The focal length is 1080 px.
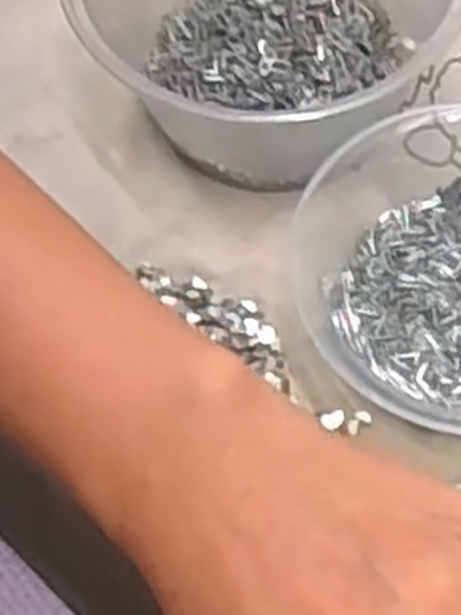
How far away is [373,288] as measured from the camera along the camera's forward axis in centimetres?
37.8

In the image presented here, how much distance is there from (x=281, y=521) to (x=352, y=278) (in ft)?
0.522

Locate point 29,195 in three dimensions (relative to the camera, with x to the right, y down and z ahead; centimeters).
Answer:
(-5.1, -2.8, 28.4)

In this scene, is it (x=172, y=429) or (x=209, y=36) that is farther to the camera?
(x=209, y=36)

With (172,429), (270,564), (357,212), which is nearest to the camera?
(270,564)

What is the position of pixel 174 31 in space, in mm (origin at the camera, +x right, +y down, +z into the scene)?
(-21, -108, 435)

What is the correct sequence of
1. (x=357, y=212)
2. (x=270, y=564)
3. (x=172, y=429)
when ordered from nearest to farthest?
(x=270, y=564), (x=172, y=429), (x=357, y=212)

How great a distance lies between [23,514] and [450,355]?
0.499 feet

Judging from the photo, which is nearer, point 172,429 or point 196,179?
point 172,429

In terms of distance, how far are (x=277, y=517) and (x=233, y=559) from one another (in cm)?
1.3

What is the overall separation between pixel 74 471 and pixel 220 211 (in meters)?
0.173

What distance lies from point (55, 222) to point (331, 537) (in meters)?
0.109

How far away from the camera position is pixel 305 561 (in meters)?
0.223

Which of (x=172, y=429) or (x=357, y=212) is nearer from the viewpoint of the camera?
(x=172, y=429)

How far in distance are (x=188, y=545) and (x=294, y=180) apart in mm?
196

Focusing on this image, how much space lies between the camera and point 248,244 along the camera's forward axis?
0.399m

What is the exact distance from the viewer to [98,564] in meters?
0.349

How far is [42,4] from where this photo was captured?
472 millimetres

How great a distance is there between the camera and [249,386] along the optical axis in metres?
0.258

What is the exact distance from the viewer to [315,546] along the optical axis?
223 millimetres

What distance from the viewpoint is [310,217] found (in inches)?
15.75

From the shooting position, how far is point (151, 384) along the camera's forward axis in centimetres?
25.4

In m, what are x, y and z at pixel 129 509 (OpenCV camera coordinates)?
(-0.023, 0.047, 0.253)
